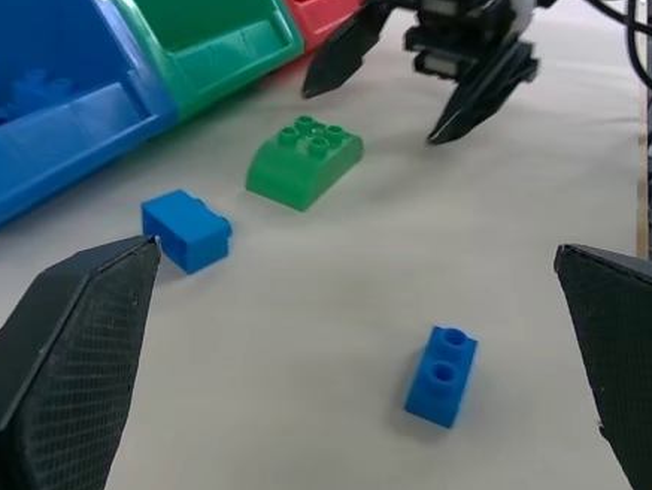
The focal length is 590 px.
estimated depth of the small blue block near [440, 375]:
18.0 cm
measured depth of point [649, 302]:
7.5 cm
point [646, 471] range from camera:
7.6 cm
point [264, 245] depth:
23.6 cm
